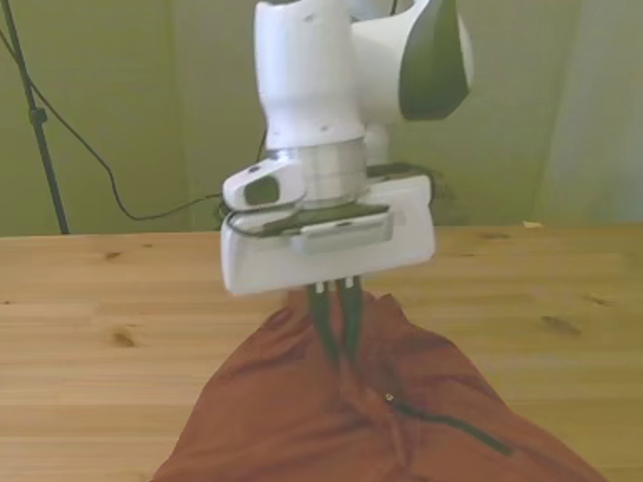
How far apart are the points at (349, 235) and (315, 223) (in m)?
0.033
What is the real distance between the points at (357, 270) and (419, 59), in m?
0.194
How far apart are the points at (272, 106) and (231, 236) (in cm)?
11.7
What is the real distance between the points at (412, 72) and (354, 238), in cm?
15.4
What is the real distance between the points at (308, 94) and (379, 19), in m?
0.131
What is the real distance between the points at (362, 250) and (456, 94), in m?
0.162
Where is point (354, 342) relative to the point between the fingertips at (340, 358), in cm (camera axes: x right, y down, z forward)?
1.1, -1.8, -1.5
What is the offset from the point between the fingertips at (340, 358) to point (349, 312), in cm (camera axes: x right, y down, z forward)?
0.5, -4.8, -2.4
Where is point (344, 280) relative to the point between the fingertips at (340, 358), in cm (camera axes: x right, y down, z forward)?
-0.1, -7.8, -3.4
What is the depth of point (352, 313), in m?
0.624
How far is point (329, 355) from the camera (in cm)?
63.2
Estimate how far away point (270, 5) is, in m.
0.531
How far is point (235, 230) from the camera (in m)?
0.571
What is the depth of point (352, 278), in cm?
61.5
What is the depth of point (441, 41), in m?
0.561
